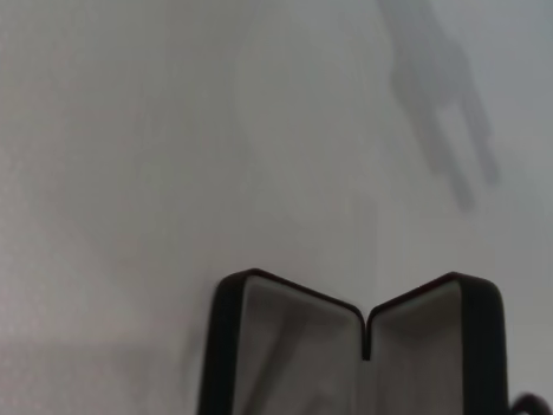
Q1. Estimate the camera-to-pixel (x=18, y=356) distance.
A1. 7.2 inches

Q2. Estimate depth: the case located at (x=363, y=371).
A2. 10.2 inches

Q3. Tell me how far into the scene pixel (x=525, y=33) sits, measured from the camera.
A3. 18.1 inches

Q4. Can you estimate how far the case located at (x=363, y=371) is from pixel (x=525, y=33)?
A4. 11.5 inches

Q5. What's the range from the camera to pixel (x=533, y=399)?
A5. 14.2 inches

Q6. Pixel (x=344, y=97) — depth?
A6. 12.2 inches

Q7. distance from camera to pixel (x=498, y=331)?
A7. 8.5 inches

